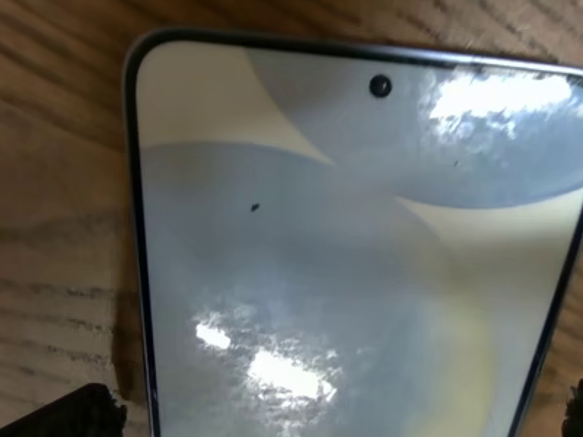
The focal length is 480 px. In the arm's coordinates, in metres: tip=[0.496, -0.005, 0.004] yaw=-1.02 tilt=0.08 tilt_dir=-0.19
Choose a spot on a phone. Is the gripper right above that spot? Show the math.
Phone: at (368, 178)
Where the gripper would land: (343, 411)
Error right in the image: about 0.003 m
Error up in the image: about 0.049 m
Image right, in the arm's axes = (cos(yaw), sin(yaw)) = (cos(-1.02), sin(-1.02)) = (0.523, -0.852)
Image up, in the arm's axes = (-sin(yaw), cos(yaw)) = (0.852, 0.523)
Move = error right * image right + error up * image up = 0.003 * (0.523, -0.852) + 0.049 * (0.852, 0.523) = (0.043, 0.023) m
Goal = tip + move = (0.496, -0.005) + (0.043, 0.023) = (0.539, 0.018) m
Distance to move = sqrt(0.043^2 + 0.023^2) = 0.049 m
Lined up (within 0.02 m)? 0.049 >= 0.02, so no
